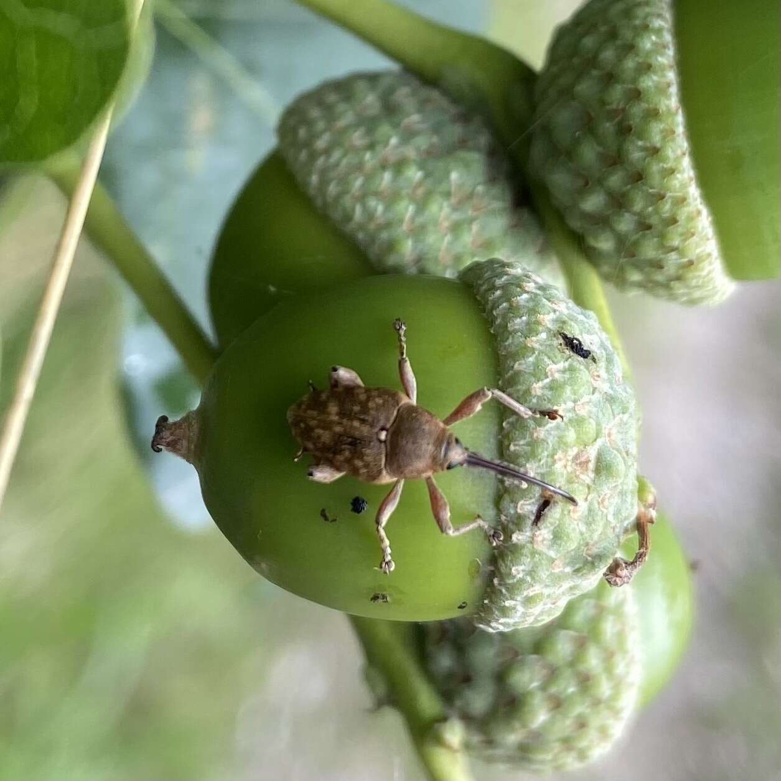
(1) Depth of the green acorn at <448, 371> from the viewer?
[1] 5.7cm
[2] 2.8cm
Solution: 1
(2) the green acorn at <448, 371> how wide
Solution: 1.7cm
